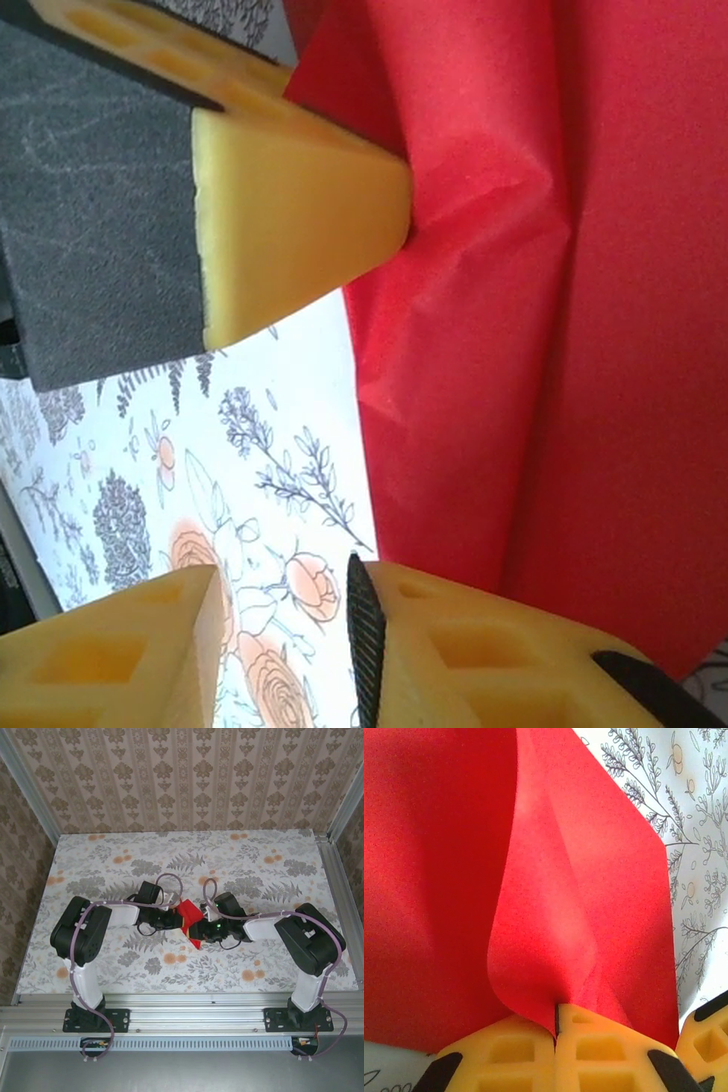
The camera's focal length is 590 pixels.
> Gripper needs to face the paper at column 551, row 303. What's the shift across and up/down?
Right: 37 millimeters and up: 44 millimeters.
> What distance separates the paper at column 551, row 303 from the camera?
Around 84 millimeters.
